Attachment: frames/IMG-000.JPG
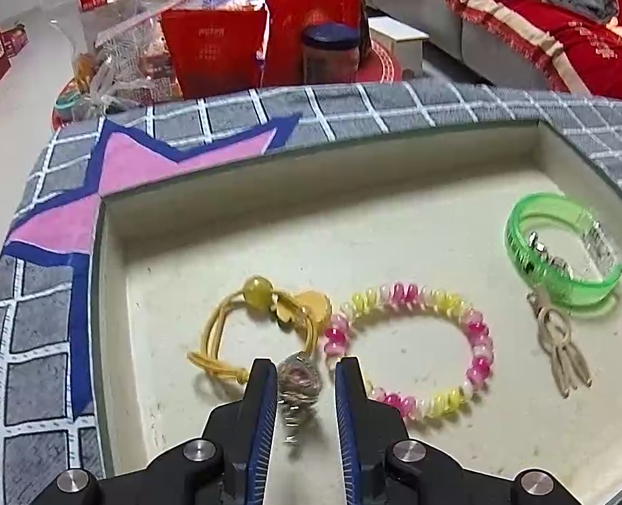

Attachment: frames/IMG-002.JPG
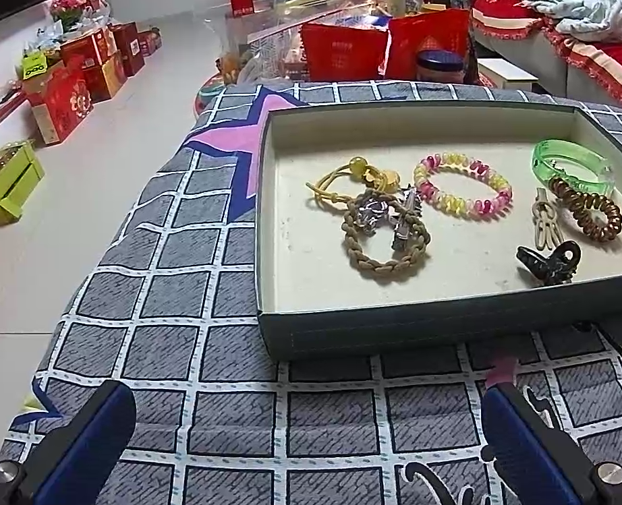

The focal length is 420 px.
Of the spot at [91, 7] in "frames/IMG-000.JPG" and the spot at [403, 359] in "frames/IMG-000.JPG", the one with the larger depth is the spot at [91, 7] in "frames/IMG-000.JPG".
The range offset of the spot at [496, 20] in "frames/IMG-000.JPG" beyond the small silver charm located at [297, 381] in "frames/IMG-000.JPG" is 95.3 cm.
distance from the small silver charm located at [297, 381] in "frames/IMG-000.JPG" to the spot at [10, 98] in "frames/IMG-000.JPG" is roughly 237.0 cm
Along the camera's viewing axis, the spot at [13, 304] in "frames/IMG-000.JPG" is 18.6 cm out.
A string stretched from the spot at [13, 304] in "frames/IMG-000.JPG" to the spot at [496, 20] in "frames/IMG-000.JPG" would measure 143.8 cm.
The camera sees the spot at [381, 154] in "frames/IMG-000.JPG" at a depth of 23.0 cm.
